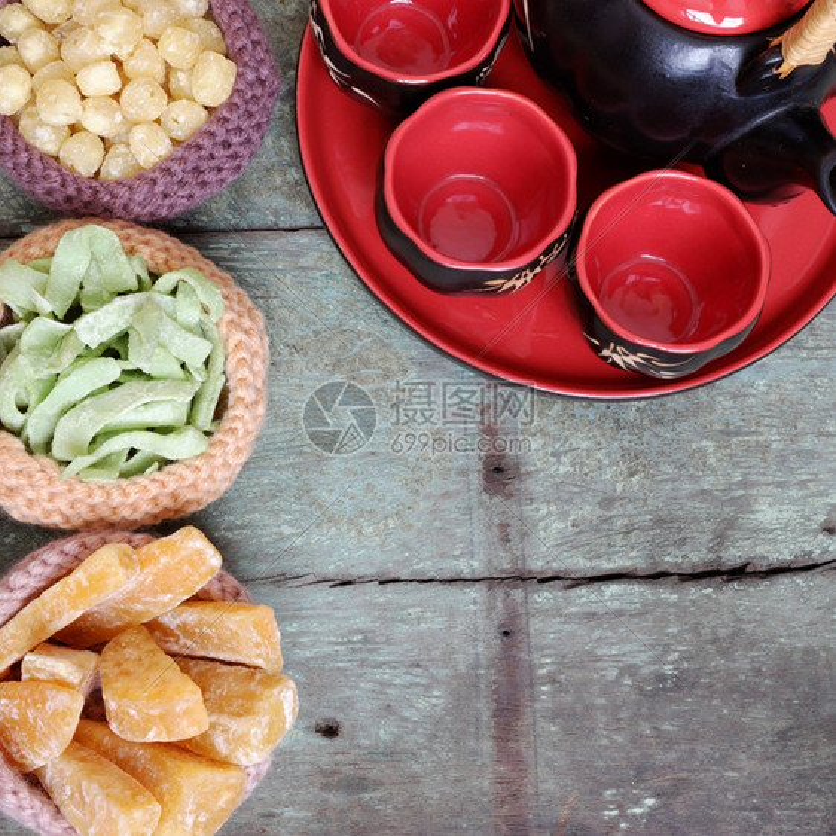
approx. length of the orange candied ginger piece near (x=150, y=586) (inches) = 2
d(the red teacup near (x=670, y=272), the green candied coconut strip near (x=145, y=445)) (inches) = 7
